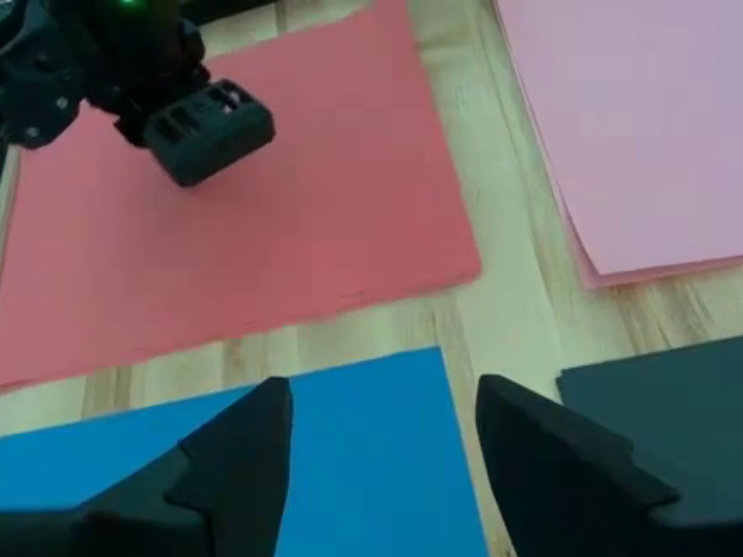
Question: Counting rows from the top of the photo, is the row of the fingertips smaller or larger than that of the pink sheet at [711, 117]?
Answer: larger

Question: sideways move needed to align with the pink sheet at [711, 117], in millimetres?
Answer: right: 189 millimetres

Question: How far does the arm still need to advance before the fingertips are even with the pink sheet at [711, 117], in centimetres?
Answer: 21.4 centimetres

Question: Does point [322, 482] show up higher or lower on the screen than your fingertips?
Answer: lower

